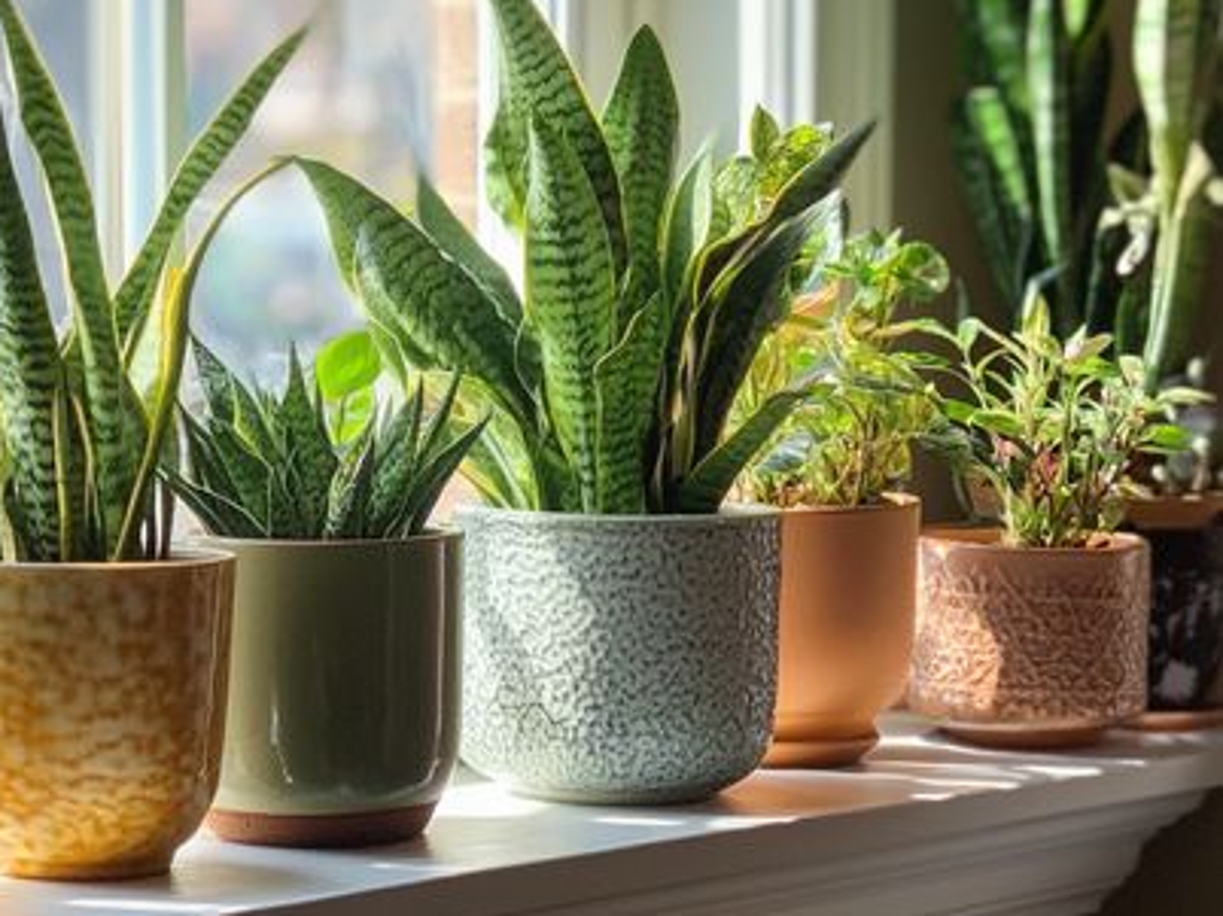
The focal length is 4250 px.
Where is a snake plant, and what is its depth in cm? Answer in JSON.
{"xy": [108, 348], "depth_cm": 190.0}
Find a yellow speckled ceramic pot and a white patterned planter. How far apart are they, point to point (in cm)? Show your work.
Yellow speckled ceramic pot: pixel (80, 710), depth ≈ 185.9 cm
White patterned planter: pixel (619, 652), depth ≈ 205.5 cm
Offset across the image ≈ 24.1 cm
Depth offset = 205.5 - 185.9 = 19.6 cm
Distance = sqrt(offset across the image^2 + depth offset^2) = sqrt(24.1^2 + 19.6^2) = 31.1 cm
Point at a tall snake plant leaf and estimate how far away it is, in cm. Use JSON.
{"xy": [74, 251], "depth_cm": 190.2}
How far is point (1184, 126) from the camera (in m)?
2.436
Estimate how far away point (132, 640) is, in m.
1.865
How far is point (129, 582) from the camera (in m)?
1.867
